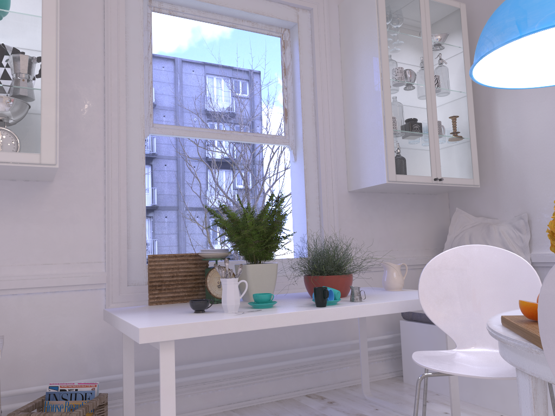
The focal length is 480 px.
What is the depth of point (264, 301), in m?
1.95
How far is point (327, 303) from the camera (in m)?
1.99
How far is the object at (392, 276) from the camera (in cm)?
257.7
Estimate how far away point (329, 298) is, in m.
1.96
